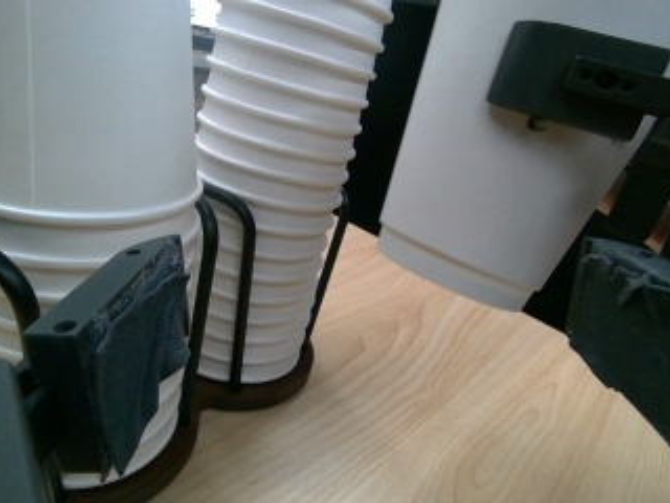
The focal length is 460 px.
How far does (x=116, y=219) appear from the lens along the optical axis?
0.144 m

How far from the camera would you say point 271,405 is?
0.276 meters

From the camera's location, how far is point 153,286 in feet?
0.278

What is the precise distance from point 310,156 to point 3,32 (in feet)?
0.412

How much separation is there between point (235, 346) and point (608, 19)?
217mm

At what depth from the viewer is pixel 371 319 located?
1.304ft

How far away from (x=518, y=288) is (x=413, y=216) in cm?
4.2

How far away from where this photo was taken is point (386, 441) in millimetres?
274

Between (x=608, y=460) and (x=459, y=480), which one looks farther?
(x=608, y=460)

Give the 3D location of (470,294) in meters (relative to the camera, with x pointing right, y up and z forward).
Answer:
(0.045, -0.014, 0.153)

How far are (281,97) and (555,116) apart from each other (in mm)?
126

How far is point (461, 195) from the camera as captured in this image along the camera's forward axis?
0.143m

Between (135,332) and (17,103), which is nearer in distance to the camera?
(135,332)

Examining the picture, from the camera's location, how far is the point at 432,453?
0.273 meters

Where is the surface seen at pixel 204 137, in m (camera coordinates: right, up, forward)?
(-0.066, 0.057, 0.228)

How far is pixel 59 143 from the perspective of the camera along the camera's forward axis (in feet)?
0.436

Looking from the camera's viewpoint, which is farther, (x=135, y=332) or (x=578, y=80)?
(x=578, y=80)
